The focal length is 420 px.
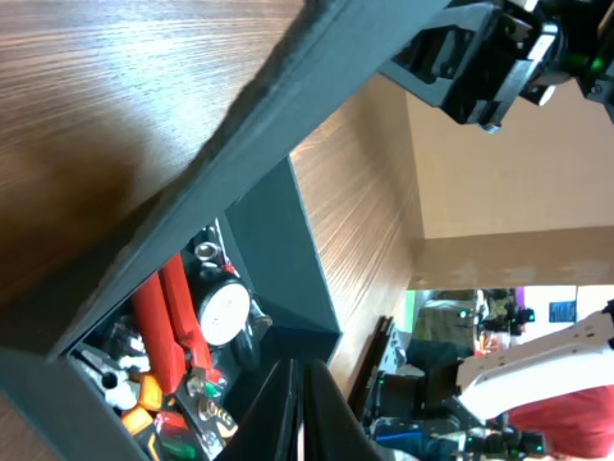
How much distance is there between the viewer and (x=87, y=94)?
24.2 cm

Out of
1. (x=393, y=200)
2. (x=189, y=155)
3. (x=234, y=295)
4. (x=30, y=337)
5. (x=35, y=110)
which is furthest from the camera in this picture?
(x=393, y=200)

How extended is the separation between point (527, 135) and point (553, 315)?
2018 millimetres

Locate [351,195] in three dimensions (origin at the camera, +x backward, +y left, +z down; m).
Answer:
(-0.603, -0.064, -0.051)

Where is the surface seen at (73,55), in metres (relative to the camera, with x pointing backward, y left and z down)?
(-0.235, 0.133, -0.100)

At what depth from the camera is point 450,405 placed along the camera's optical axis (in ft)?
1.741

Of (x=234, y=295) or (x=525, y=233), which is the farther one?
(x=525, y=233)

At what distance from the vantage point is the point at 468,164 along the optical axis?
0.914 meters

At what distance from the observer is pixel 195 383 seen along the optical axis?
260mm

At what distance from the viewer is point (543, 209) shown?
2.974 feet

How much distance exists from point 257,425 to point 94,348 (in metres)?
0.198

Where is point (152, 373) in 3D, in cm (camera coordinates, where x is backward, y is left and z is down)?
(-23.8, 8.9, 8.2)

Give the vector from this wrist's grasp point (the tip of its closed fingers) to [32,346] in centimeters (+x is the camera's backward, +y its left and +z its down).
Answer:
(-6.4, 10.5, 1.1)

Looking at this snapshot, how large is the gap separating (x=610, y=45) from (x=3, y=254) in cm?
37.6

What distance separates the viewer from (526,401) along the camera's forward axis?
48.7 centimetres

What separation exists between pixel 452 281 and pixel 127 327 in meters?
0.864

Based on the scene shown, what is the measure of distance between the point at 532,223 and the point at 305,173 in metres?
0.683

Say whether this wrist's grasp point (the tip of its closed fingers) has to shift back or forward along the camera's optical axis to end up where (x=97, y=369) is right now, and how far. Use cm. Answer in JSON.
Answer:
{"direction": "forward", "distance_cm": 12.3}

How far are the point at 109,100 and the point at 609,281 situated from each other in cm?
95.9

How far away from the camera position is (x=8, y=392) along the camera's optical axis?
0.643 ft

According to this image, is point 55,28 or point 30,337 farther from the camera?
point 55,28

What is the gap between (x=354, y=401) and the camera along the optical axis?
59.4cm

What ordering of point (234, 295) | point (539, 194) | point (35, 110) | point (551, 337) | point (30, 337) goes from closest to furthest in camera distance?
point (30, 337), point (35, 110), point (234, 295), point (551, 337), point (539, 194)

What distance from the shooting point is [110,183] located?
0.834ft

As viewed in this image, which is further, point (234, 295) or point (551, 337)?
point (551, 337)

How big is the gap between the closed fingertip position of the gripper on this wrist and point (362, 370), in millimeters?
570

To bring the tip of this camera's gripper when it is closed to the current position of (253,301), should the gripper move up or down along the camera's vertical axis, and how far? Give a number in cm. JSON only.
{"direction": "down", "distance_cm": 2.9}
